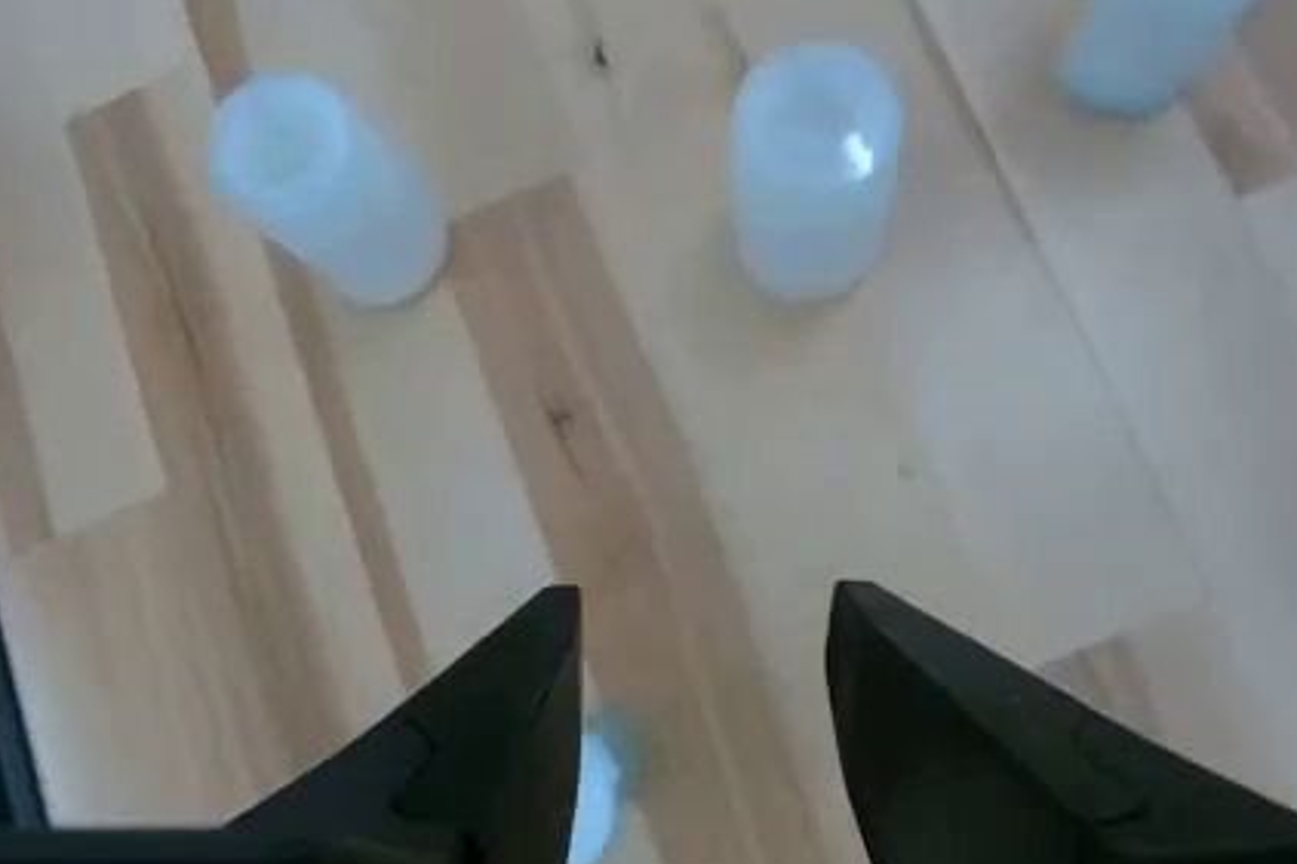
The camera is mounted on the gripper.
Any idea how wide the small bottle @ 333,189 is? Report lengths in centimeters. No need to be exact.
About 3 cm.
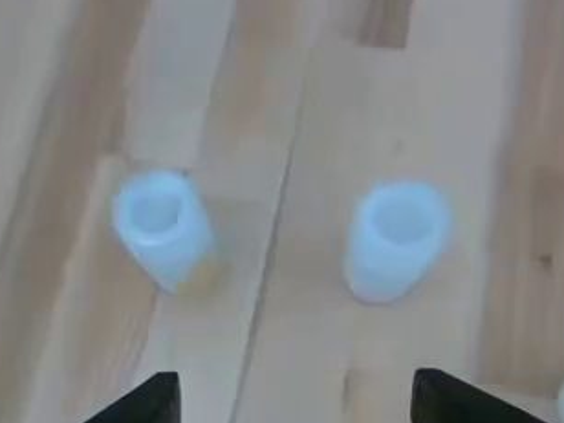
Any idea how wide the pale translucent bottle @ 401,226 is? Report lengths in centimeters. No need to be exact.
About 3 cm.
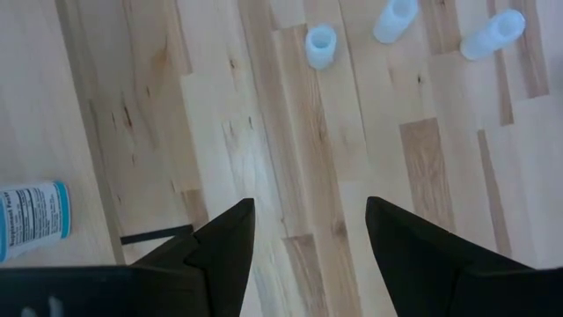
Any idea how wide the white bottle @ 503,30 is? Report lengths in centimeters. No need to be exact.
About 3 cm.
